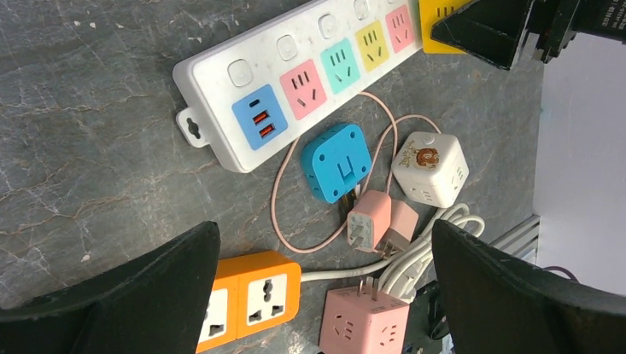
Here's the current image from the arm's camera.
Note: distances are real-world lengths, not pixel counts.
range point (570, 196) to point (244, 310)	697 mm.
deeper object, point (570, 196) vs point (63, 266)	Point (570, 196).
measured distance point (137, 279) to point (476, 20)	297 mm.
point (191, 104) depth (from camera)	229 mm.
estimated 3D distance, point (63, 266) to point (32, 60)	112 mm.
